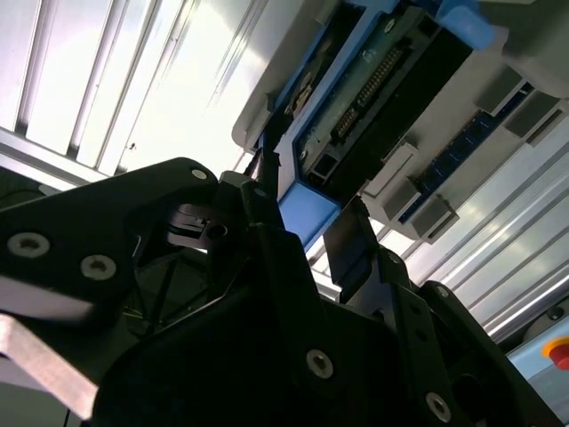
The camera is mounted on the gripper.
Of the disk at (382, 80) and pixel (141, 29), which has the smaller depth? Reply in plain English. Of the disk at (382, 80) and pixel (141, 29), the lower depth value goes to the disk at (382, 80).
Give the 3D distance separating pixel (32, 345) and the disk at (382, 80). [cm] Reply in plain English. In the real scene, pixel (32, 345) and the disk at (382, 80) are separated by 11.6 centimetres, point to point.
I want to know how far pixel (313, 202) is from the camera. [cm] Reply in plain English. Pixel (313, 202) sits 13.6 centimetres from the camera.
Which has more distance from the camera: pixel (32, 345) or pixel (505, 48)? Reply in plain English. Of the two, pixel (505, 48) and pixel (32, 345), the farther is pixel (505, 48).
Estimate depth: pixel (293, 44). [cm] Reply in plain English. From where the picture was taken, pixel (293, 44) is about 25.1 centimetres away.
What is the distance between pixel (505, 48) and pixel (324, 172), measured point to point (cm)? Reply in plain English. Straight-line distance, pixel (505, 48) to pixel (324, 172): 8.3 centimetres.
I need to know: is pixel (324, 172) over 20 centimetres from the camera? no
Based on this photo, what's the distance between pixel (328, 88) and pixel (141, 29) (cm)? Reply in plain English. Pixel (141, 29) lies at a distance from pixel (328, 88) of about 16.9 centimetres.
